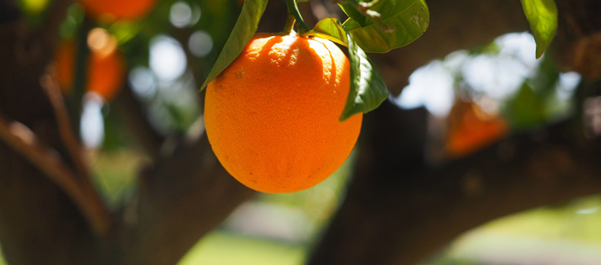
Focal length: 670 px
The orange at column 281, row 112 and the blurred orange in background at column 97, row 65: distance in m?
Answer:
around 0.576 metres
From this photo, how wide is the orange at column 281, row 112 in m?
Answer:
around 0.072 metres
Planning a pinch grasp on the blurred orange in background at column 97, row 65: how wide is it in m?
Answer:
around 0.079 metres
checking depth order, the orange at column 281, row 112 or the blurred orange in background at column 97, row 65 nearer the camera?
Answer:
the orange
